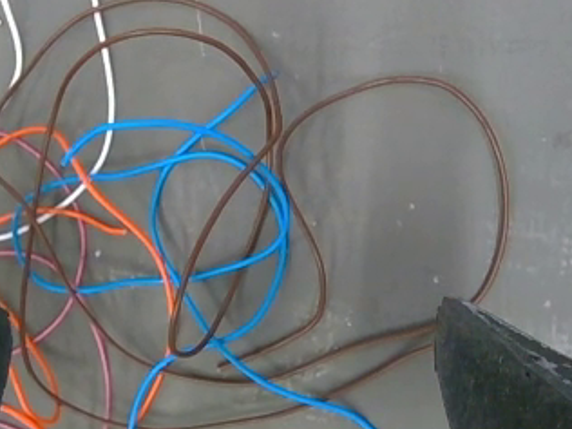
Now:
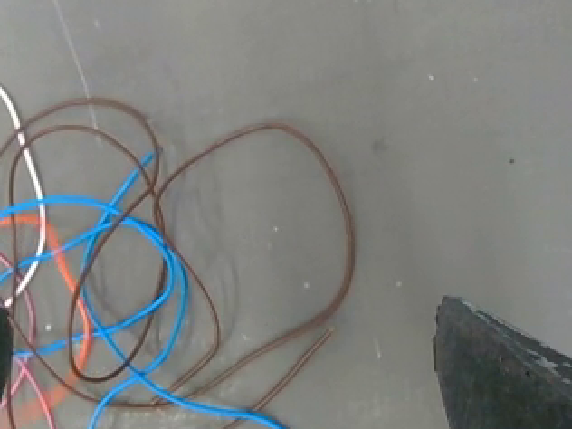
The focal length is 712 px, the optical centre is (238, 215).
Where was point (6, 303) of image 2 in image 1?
[44, 220]
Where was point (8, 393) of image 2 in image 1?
[36, 319]
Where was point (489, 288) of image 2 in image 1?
out of view
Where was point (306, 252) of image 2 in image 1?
[445, 242]
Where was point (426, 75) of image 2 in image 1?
out of view
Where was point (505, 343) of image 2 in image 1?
on the gripper
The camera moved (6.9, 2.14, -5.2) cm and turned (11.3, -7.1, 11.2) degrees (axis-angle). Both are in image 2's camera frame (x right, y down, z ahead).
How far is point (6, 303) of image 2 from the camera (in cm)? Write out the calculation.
Same point in image 1: (44, 220)
Lens distortion: small
Corrected for the turn = (44, 220) rotated by (-11.3, 7.1, -11.2) degrees = (151, 389)
Disparity in x = 151 - 6 = 145 px
Pixels from centre = 151 - 238 = -87 px
Depth = (focal length * move right - pixels from centre * move ahead) / disparity = (712 * 6.9 - (-87) * (-5.2)) / 145 = (4912.8 - 452.4) / 145 = 4460.4 / 145 = 30.8 cm
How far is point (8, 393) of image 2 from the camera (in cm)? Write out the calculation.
Same point in image 1: (36, 319)
Lens distortion: small
Corrected for the turn = (36, 319) rotated by (-11.3, 7.1, -11.2) degrees = (158, 494)
Disparity in x = 158 - 8 = 150 px
Pixels from centre = 158 - 238 = -80 px
Depth = (focal length * move right - pixels from centre * move ahead) / disparity = (712 * 6.9 - (-80) * (-5.2)) / 150 = (4912.8 - 416) / 150 = 4496.8 / 150 = 30.0 cm
